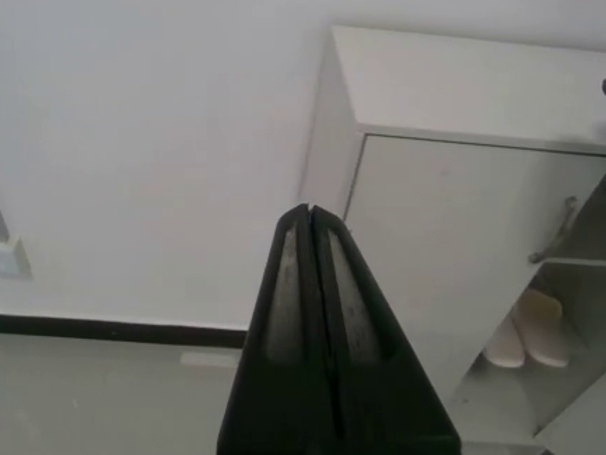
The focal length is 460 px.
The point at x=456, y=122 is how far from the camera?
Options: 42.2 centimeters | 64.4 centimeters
42.2 centimeters
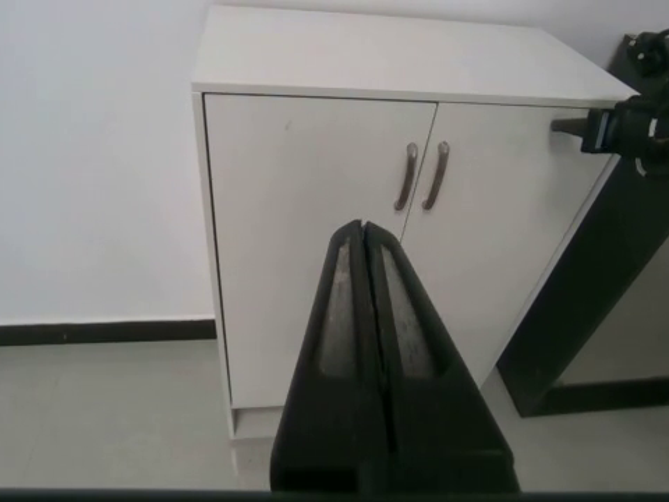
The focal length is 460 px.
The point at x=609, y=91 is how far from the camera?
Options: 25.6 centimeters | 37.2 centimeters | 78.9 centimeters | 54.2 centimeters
54.2 centimeters
